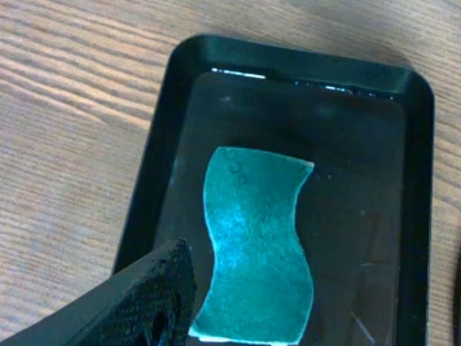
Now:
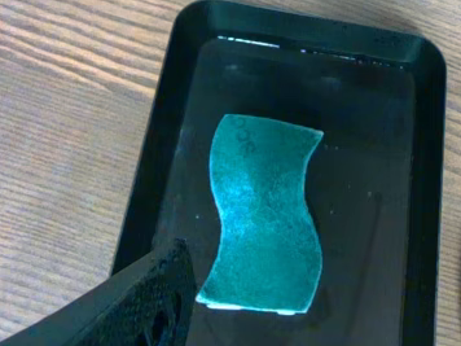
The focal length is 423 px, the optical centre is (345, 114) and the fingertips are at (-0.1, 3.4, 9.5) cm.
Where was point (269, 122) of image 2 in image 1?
[261, 154]
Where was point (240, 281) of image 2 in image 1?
[232, 314]
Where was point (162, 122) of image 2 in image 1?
[156, 154]
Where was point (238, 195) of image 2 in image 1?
[231, 226]
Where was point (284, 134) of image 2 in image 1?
[275, 165]
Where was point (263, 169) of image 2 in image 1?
[255, 201]
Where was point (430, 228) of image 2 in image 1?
[421, 257]
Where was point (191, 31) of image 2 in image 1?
[186, 64]
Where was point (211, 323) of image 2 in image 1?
out of view
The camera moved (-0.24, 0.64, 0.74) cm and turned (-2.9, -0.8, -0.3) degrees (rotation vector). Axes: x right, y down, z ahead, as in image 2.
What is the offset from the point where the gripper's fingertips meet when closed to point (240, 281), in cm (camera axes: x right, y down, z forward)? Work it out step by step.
In image 1: (232, 314)
Lens distortion: small
Corrected for the turn = (232, 314) rotated by (2.9, 0.8, 0.3) degrees = (240, 287)
Shift in y = 287 - 281 = 6 px, too small to triangulate
Estimated depth: about 24.5 cm
Right of the camera: about -6.2 cm
Down from the camera: about 9.8 cm
From the fingertips = (right, down, depth) - fingertips = (-6.2, 9.8, 24.5) - (-0.1, 3.4, 9.5) = (-6.1, 6.4, 15.0) cm
Between the fingers? no
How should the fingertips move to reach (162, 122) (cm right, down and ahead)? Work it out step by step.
In image 1: (156, 154)
Lens distortion: small
Corrected for the turn = (156, 154) rotated by (2.9, 0.8, 0.3) degrees = (164, 131)
Shift in y = 131 - 122 = 9 px, too small to triangulate
Estimated depth: about 27.9 cm
Right of the camera = (x - centre x) * depth / focal length = (162 - 345) * 27.9 / 423 = -12.1 cm
Down from the camera = (y - centre y) * depth / focal length = (122 - 114) * 27.9 / 423 = 0.5 cm
From the fingertips = (right, down, depth) - fingertips = (-12.1, 0.5, 27.9) - (-0.1, 3.4, 9.5) = (-12.0, -2.9, 18.4) cm
Between the fingers? no
